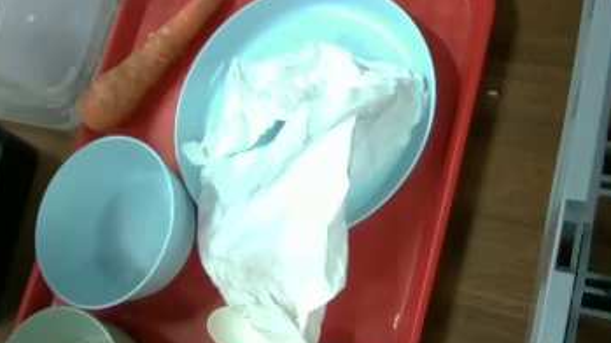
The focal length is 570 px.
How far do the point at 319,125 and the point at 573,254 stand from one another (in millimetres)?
170

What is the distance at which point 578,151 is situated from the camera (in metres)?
0.229

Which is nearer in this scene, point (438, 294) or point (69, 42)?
point (438, 294)

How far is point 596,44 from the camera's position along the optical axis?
0.239 meters

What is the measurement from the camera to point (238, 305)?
0.341 metres

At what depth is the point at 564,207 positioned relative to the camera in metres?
0.227

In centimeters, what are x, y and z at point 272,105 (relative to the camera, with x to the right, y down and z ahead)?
(-2.2, -4.3, 38.1)

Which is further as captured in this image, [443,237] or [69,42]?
[69,42]

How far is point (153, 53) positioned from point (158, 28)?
47 mm

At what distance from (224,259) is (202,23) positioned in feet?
0.638

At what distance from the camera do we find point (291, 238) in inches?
13.05

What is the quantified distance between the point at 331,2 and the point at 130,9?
0.601ft

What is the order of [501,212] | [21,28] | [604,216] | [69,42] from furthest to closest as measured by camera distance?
[69,42], [21,28], [501,212], [604,216]

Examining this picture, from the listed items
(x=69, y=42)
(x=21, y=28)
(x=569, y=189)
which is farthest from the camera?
(x=69, y=42)

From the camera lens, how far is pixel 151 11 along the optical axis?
482 millimetres

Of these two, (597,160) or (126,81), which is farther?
(126,81)

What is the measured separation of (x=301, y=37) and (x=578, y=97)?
0.703 feet

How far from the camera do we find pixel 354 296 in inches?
13.68

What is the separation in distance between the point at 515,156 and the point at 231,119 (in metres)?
0.188

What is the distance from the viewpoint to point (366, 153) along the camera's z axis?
325mm

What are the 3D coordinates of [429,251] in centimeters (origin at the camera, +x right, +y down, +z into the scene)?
(7.1, 4.6, 32.6)

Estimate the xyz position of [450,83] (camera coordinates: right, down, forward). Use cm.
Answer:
(9.1, -5.5, 36.2)

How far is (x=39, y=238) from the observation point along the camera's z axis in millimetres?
396
